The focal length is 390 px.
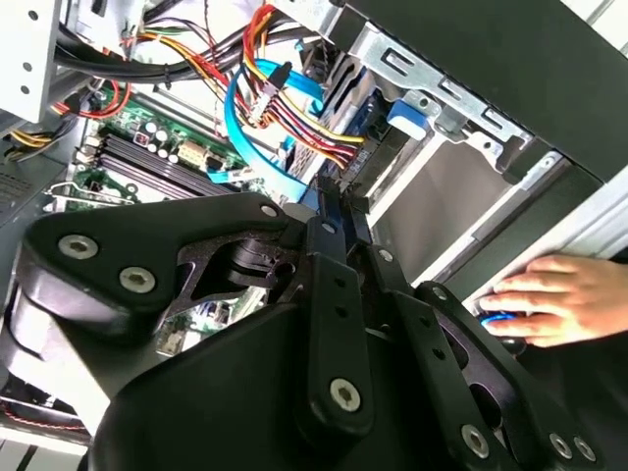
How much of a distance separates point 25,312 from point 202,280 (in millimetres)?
42

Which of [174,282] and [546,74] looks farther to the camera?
[546,74]

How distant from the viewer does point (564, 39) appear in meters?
0.130

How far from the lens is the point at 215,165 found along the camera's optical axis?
1.066 feet

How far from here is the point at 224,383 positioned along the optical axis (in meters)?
0.064

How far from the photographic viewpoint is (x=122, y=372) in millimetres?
65

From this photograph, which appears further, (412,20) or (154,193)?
(154,193)

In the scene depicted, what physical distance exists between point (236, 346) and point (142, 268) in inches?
0.90

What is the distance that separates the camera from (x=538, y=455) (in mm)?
77

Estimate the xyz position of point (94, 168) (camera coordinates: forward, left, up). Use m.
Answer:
(0.331, 0.187, 0.056)

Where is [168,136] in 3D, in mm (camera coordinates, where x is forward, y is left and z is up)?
(317, 118, 79)

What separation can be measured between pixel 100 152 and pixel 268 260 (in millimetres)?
275

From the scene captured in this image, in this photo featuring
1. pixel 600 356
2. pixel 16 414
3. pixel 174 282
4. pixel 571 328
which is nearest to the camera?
pixel 174 282

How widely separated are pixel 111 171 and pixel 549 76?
0.331m

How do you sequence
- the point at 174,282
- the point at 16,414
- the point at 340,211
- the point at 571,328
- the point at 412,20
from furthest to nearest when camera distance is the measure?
1. the point at 571,328
2. the point at 16,414
3. the point at 340,211
4. the point at 412,20
5. the point at 174,282

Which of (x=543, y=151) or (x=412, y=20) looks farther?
(x=543, y=151)

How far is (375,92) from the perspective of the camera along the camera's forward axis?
6.74 inches

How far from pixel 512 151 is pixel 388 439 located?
14.0 centimetres

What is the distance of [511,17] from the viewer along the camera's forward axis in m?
0.127

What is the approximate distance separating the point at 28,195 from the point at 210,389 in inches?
12.89

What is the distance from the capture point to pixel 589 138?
15.1 centimetres

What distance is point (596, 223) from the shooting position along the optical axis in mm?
385

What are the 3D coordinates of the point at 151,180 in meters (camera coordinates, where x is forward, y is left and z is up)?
(0.339, 0.141, 0.047)
